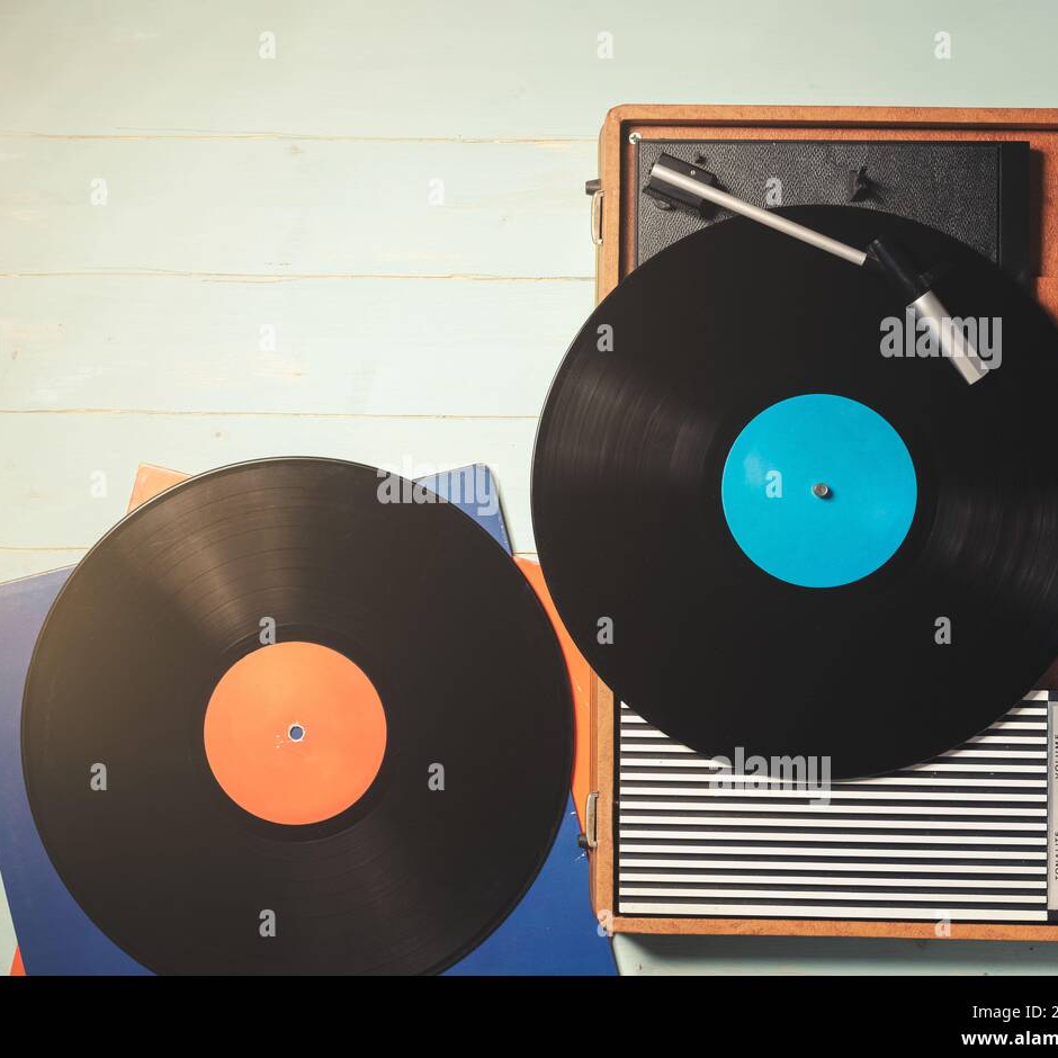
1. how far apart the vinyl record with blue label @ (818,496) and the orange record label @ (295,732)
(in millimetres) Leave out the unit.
311
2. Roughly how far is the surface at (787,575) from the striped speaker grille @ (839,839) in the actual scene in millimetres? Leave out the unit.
144
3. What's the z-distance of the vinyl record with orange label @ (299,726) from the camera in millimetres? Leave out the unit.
658
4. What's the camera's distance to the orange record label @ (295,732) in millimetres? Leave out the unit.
659
